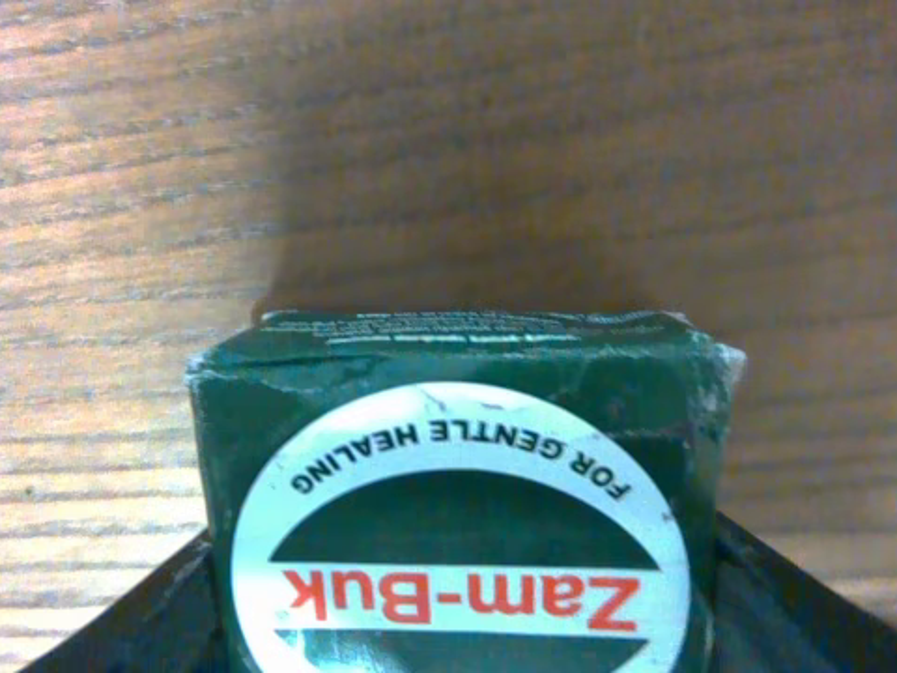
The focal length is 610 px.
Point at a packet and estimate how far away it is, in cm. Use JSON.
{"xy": [460, 458], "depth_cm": 6.9}
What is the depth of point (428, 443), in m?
0.069
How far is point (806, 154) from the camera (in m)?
0.084
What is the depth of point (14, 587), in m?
0.112
